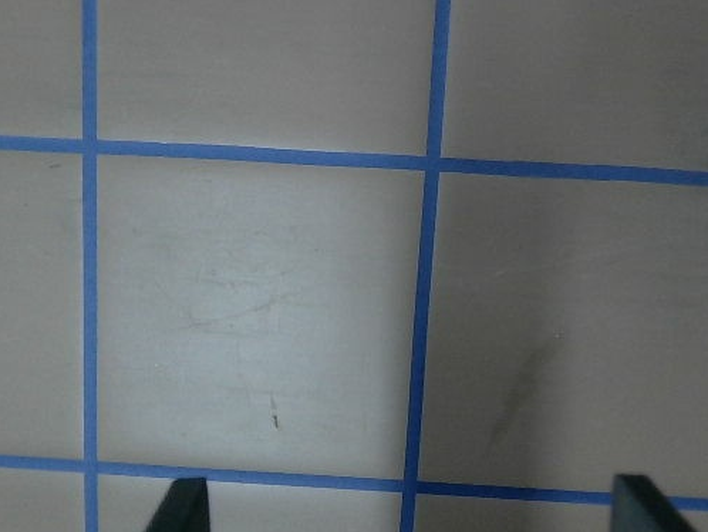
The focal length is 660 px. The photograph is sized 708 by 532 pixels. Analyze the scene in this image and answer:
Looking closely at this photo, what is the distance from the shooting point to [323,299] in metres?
0.478

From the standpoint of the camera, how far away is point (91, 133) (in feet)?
1.524

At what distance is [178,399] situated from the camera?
0.495 m

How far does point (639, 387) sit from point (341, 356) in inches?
8.59

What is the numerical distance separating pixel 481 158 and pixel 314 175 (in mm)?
117

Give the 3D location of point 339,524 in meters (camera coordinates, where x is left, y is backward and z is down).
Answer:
(0.011, -0.507, 0.197)

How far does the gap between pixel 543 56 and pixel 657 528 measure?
0.380 metres

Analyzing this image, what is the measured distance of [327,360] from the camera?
48.5cm

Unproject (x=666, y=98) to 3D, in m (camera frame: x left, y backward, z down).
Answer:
(-0.214, -0.444, -0.115)

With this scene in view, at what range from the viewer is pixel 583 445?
0.488 meters

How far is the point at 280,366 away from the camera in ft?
1.600

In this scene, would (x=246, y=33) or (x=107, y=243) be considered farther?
(x=107, y=243)

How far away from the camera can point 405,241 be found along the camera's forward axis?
0.468 m

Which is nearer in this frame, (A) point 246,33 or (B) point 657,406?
(A) point 246,33

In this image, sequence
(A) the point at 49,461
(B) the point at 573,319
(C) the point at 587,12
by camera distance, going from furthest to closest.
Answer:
1. (A) the point at 49,461
2. (B) the point at 573,319
3. (C) the point at 587,12

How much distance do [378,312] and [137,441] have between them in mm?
208

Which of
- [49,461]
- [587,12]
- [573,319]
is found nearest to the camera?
[587,12]

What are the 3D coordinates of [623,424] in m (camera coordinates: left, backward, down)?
(-0.198, -0.484, 0.117)

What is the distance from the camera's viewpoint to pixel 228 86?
455mm

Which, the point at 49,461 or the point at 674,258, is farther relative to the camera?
the point at 49,461

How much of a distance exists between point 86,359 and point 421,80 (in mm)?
317

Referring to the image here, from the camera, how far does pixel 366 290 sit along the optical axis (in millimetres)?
475

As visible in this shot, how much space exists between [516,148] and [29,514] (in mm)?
460
